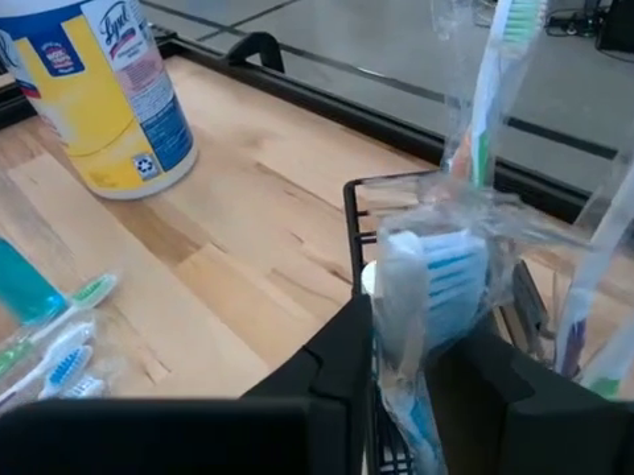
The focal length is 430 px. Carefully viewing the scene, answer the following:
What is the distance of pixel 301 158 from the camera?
16.60 inches

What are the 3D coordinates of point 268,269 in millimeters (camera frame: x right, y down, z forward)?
(-35, 24, 327)

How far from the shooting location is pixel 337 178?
1.285ft

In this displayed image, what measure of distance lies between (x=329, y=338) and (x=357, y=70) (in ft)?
8.35

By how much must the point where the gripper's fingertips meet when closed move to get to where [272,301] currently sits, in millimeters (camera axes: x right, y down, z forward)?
(-51, 26, 199)

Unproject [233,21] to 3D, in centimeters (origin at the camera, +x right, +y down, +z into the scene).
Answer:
(-62.0, -162.0, 328.1)

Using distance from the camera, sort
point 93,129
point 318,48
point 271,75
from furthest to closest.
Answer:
point 318,48 → point 271,75 → point 93,129

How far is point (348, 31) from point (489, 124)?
9.846ft

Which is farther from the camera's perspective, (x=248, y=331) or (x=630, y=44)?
(x=630, y=44)

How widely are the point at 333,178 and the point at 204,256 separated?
132 millimetres

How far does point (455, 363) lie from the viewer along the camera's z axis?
76 mm

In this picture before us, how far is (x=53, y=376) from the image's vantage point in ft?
0.91

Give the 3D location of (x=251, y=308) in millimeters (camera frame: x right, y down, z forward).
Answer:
(-45, 49, 305)

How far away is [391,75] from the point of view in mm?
2352

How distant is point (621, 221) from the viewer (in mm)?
93

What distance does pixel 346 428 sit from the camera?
6.2 centimetres

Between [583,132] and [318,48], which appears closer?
[583,132]

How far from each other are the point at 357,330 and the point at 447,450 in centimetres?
3.0

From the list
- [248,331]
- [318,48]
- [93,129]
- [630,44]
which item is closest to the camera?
[248,331]

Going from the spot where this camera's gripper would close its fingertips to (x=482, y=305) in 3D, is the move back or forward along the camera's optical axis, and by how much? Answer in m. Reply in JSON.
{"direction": "back", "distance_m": 0.032}

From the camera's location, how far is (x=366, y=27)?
287.7cm

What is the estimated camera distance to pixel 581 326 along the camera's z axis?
0.11 meters

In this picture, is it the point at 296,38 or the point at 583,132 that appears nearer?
the point at 583,132

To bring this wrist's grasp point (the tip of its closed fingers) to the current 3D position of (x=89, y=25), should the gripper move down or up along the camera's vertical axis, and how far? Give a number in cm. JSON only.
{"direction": "up", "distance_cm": 16.7}

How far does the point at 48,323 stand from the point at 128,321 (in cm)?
5.7

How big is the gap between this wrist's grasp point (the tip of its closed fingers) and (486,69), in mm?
120

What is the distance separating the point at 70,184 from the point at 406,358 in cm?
45.4
